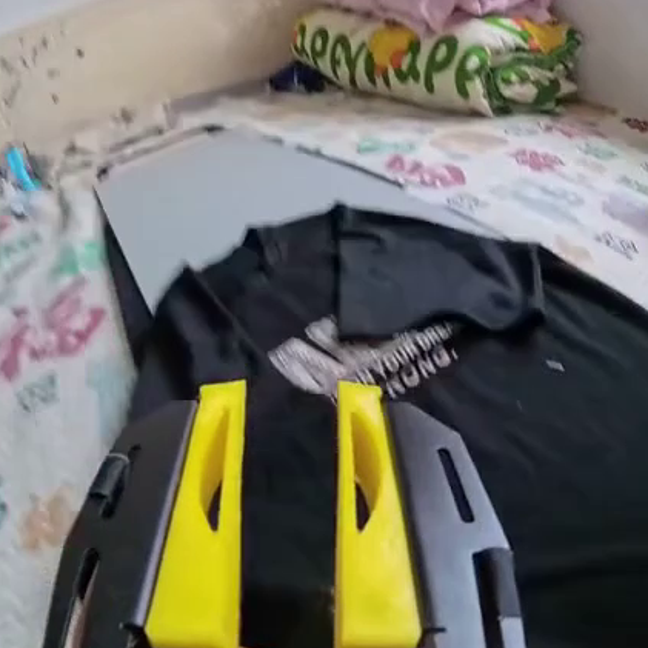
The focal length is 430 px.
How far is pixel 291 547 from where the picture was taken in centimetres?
28.5

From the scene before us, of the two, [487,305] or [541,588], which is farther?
[487,305]

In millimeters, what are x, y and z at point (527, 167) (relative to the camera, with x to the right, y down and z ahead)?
(435, -342, 848)

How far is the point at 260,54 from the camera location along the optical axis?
6.195 ft

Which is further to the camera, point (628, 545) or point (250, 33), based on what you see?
point (250, 33)

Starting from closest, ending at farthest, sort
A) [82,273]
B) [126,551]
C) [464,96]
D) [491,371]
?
[126,551], [491,371], [82,273], [464,96]

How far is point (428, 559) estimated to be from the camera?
6.9 centimetres

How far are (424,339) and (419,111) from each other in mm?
1148

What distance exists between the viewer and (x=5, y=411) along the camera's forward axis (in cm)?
44.9

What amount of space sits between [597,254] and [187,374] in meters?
0.579

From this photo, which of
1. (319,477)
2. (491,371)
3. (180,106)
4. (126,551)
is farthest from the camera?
(180,106)

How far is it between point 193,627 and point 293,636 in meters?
0.239

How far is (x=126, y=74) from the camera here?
5.434 ft

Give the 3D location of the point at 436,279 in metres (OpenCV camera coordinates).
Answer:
(0.135, -0.055, 0.512)

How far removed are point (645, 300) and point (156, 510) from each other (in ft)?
1.976

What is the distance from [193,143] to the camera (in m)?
1.256

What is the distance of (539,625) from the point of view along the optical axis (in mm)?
218

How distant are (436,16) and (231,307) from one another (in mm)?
1211

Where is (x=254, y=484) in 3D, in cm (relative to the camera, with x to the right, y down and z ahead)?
(-5.5, 12.7, 32.6)

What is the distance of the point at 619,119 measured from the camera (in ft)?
4.001

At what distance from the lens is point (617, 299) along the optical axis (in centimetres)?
42.8

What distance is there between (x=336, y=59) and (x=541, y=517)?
68.62 inches

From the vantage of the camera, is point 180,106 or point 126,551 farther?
point 180,106
